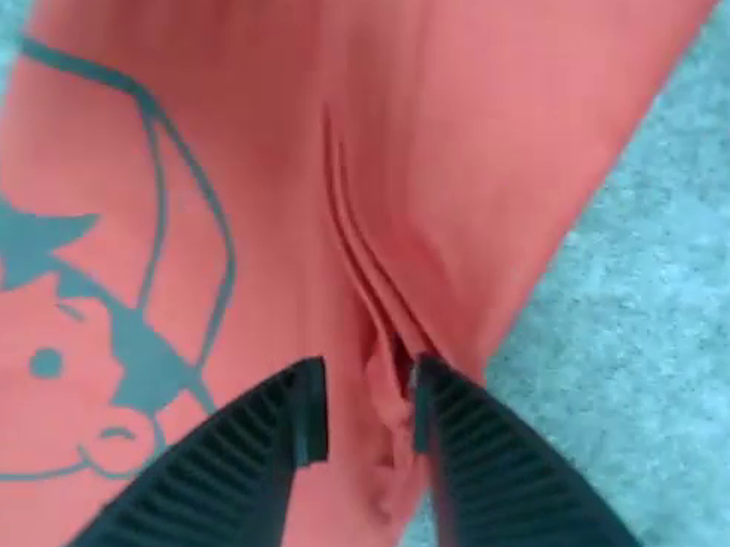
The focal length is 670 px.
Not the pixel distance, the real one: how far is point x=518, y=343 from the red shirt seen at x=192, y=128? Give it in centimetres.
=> Looks like 10.3 cm.
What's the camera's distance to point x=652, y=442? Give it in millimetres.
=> Maybe 191 mm.
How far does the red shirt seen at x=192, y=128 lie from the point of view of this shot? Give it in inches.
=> 6.6 in.
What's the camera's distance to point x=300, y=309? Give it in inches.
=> Estimated at 6.8 in.
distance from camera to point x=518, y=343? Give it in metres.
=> Its depth is about 0.184 m.
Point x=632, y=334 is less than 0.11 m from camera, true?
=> No.
